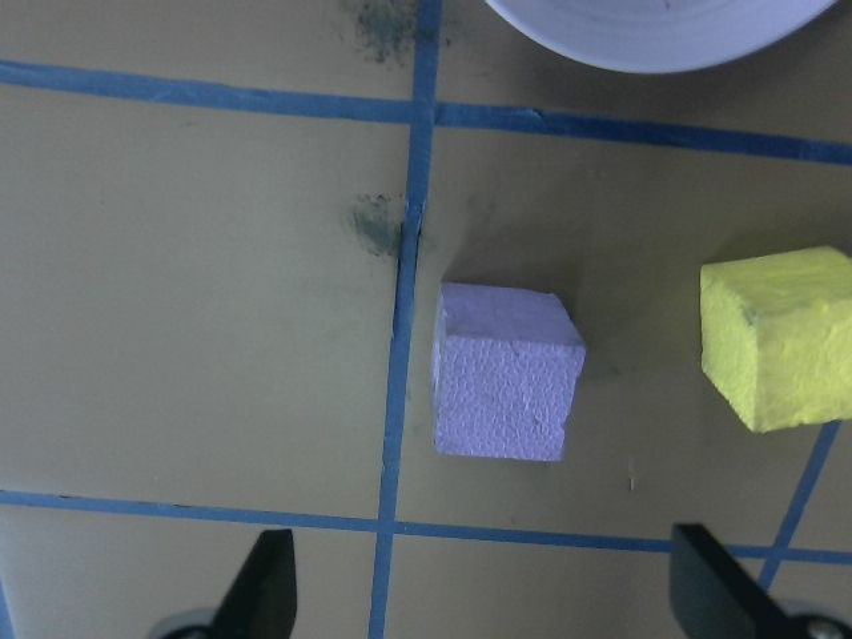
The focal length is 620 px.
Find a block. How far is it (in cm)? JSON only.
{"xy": [510, 352], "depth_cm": 25.1}
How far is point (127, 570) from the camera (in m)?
0.380
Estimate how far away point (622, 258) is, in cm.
30.0
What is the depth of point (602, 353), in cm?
32.1
